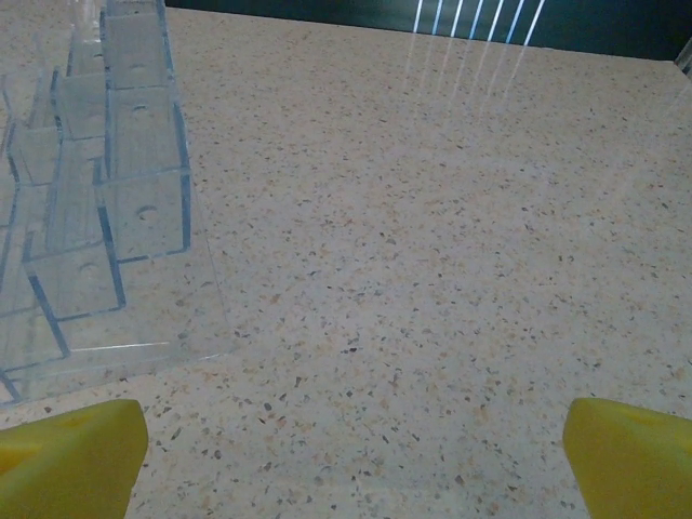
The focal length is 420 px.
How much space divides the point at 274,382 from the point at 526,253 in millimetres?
152

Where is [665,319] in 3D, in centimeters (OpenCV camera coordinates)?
(16.2, 2.8, 21.3)

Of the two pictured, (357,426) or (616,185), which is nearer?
(357,426)

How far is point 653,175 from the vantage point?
0.29 m

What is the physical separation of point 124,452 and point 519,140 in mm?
307

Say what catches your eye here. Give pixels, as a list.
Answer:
- clear tray (96, 204)

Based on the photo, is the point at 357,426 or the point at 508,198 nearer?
the point at 357,426

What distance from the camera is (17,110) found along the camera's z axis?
0.27 meters

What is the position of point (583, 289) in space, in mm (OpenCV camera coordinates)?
(124, 13, 221)

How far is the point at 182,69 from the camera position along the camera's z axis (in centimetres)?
32.7

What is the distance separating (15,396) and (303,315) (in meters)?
0.12

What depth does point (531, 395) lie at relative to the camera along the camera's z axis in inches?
7.11

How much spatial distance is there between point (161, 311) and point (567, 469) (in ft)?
0.59

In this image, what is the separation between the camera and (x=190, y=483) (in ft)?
0.48

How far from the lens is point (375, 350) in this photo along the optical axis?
0.19 meters

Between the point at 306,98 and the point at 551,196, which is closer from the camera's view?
the point at 551,196

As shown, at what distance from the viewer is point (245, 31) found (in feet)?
1.24

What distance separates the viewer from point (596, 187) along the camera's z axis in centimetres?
27.9
